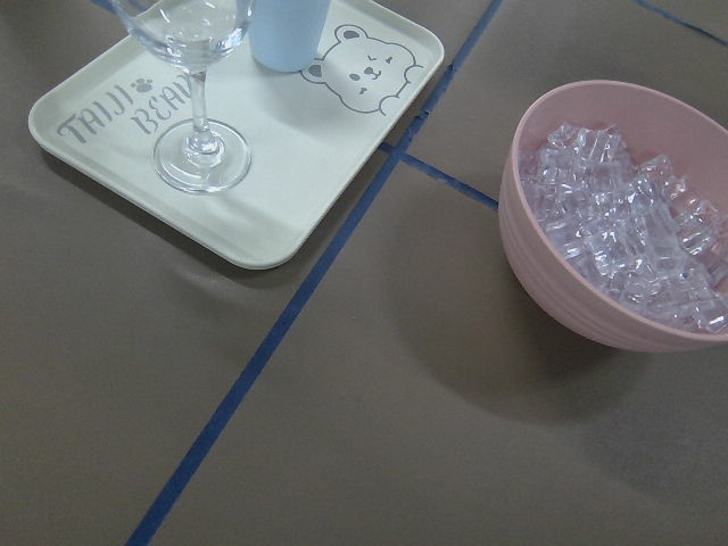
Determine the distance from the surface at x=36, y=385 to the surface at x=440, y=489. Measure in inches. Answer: approx. 10 in
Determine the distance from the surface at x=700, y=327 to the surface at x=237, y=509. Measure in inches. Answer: approx. 12 in
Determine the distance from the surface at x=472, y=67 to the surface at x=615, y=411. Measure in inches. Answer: approx. 13 in
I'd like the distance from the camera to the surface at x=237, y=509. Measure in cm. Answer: approx. 29 cm
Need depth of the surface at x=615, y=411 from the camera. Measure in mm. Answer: approx. 364 mm
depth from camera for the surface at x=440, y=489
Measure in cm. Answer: approx. 32 cm
